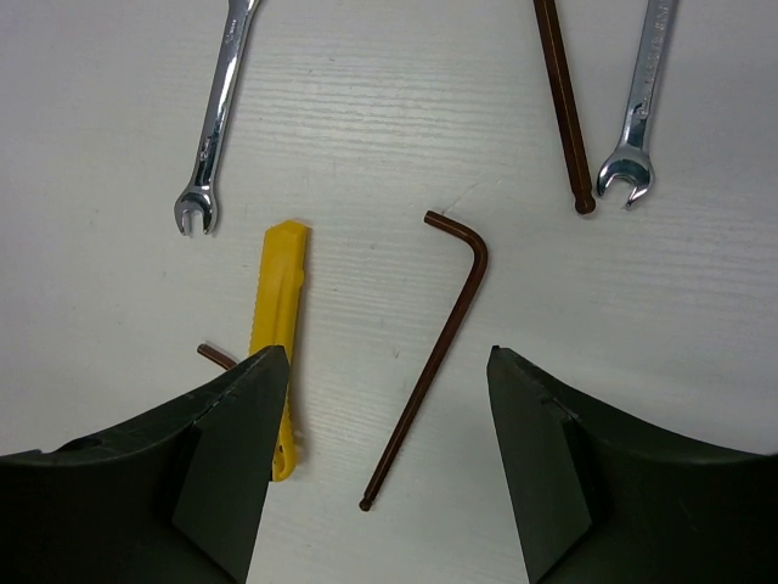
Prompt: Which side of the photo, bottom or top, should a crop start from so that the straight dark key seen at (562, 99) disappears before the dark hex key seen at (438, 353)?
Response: top

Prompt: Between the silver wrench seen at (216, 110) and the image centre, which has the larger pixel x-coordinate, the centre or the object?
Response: the centre

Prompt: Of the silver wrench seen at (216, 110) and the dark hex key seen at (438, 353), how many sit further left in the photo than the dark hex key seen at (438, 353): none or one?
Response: one

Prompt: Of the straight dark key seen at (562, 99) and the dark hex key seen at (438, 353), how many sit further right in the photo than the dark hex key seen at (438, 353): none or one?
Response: one

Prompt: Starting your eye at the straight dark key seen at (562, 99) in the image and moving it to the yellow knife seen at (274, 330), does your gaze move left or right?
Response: left

